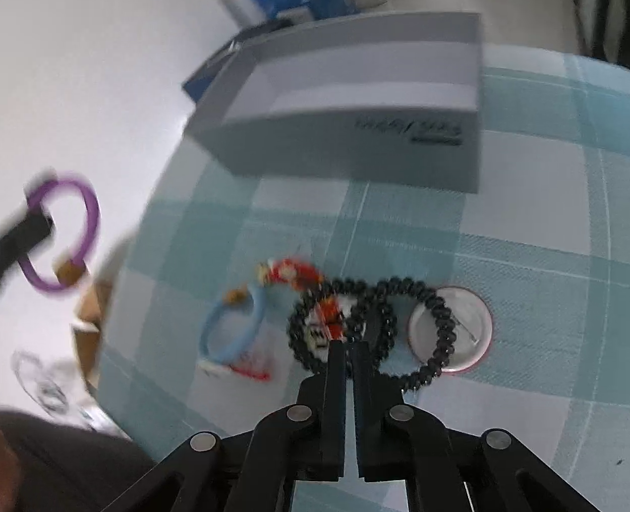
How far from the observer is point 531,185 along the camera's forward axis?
0.448 feet

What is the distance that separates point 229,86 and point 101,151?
0.775 metres

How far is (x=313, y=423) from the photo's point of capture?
0.071 meters

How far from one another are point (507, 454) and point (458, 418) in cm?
7.3

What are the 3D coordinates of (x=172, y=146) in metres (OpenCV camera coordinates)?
(-0.475, -0.362, 0.908)

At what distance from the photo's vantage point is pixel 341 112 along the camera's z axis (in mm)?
129

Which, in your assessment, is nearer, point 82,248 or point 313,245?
point 82,248

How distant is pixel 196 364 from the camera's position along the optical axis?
18.9cm

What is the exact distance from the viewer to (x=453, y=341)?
125mm

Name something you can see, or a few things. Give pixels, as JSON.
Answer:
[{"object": "black spiral coil hair tie", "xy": [340, 322]}]

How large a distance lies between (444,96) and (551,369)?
6.99 inches

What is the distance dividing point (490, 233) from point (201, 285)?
0.186 m

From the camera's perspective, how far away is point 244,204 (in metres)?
0.220

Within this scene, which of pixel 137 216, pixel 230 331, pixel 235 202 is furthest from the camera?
pixel 137 216

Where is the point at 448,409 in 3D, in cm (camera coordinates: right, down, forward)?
(5.9, 7.0, 11.9)

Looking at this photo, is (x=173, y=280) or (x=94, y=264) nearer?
(x=173, y=280)

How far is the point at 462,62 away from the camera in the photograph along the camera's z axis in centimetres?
15.8

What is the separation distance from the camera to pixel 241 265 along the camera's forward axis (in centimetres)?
20.0
